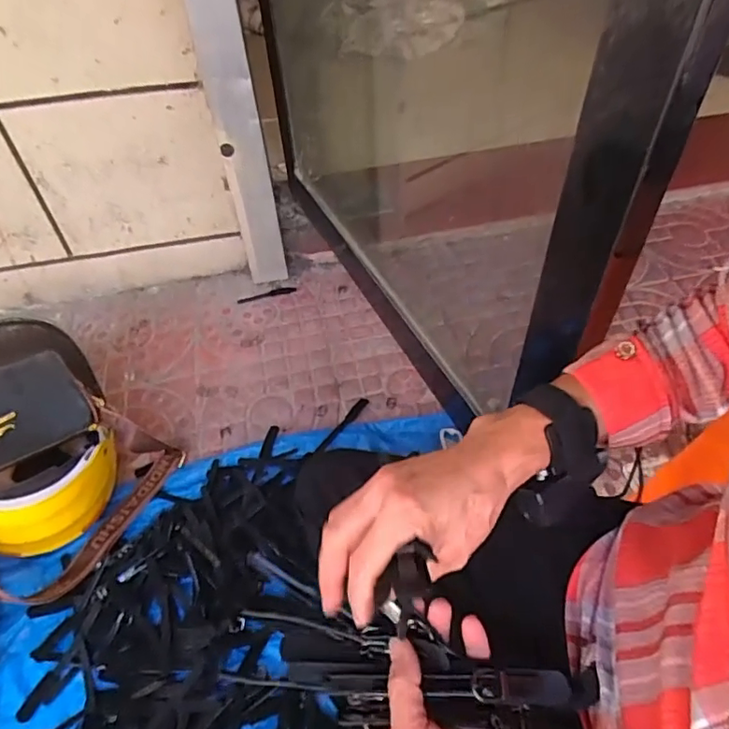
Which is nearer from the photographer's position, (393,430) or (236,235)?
(393,430)

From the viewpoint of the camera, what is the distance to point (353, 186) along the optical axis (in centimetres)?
132.8

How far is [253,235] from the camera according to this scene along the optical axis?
1.07m

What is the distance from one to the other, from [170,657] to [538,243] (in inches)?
41.85

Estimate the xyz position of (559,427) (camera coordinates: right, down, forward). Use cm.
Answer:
(12.8, 4.0, 35.2)

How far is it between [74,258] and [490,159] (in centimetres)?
106.7

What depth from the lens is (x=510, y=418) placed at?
0.35m

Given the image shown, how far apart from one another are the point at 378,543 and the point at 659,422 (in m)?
0.20

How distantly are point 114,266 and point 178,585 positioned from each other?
673mm

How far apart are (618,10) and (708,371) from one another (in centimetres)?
23.5

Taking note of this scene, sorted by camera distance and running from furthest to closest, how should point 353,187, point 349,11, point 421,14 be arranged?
point 421,14 > point 349,11 > point 353,187

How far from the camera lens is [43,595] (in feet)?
2.47

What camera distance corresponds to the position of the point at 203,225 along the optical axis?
1098 millimetres

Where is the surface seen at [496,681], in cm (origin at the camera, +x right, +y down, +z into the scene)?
(8.0, 18.8, 33.6)

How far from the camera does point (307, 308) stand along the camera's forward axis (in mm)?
1134

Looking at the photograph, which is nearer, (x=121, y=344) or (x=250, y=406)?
(x=250, y=406)

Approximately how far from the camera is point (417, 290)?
1.19 meters

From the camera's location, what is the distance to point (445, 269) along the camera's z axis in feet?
3.97

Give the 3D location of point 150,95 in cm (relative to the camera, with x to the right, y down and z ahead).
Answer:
(-36.0, -45.6, 88.1)

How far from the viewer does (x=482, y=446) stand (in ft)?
1.13

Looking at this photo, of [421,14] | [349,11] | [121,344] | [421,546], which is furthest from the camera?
[421,14]

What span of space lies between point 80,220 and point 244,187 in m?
0.33

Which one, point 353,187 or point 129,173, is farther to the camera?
point 353,187
